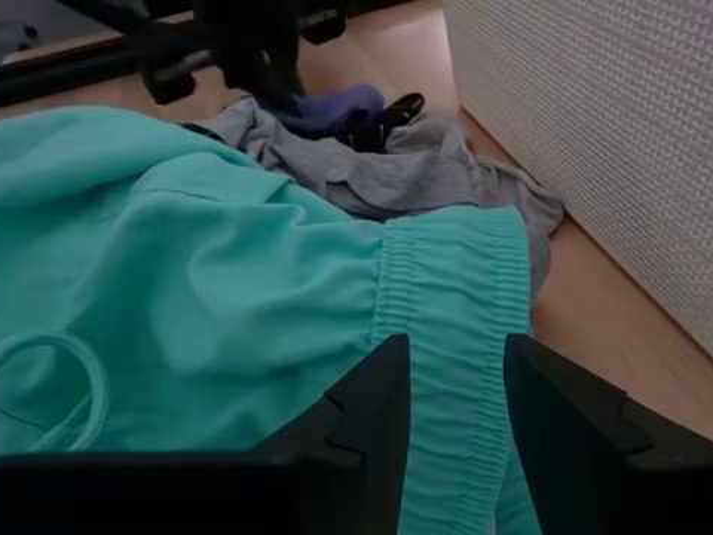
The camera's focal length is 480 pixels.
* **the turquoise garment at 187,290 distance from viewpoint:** 16.6 centimeters.
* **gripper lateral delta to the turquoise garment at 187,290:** 8.8 centimeters to the left.
